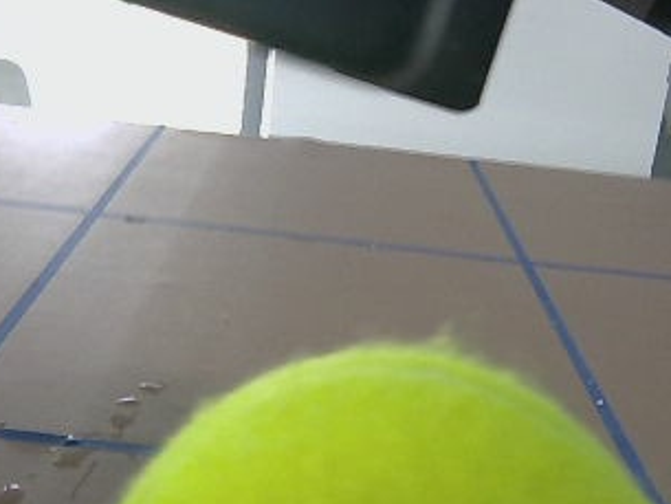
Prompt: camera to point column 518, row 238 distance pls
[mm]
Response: approximately 1015 millimeters

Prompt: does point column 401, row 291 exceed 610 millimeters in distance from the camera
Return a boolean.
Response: true

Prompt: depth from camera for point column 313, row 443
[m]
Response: approximately 0.139 meters

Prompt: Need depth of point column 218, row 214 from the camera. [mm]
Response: approximately 971 millimeters

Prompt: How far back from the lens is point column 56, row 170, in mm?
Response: approximately 1037 millimeters

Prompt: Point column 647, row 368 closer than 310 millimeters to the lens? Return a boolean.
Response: false

